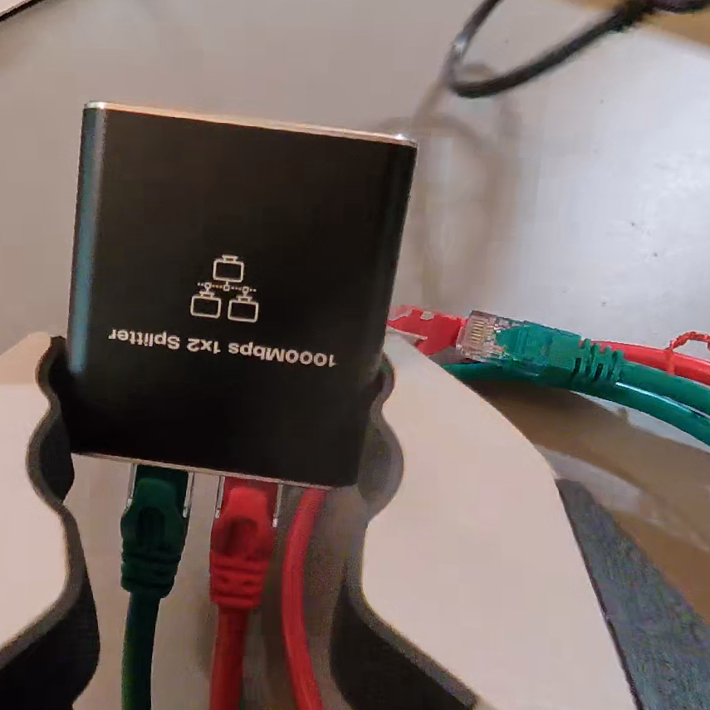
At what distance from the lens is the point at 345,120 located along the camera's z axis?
28.2 centimetres

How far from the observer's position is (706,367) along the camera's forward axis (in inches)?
7.85

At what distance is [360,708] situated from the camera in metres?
0.076

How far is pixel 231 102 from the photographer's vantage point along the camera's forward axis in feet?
0.937

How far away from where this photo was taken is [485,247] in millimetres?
246

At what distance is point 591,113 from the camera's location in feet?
0.958

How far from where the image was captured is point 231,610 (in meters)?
0.119

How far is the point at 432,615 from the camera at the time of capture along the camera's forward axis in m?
0.073
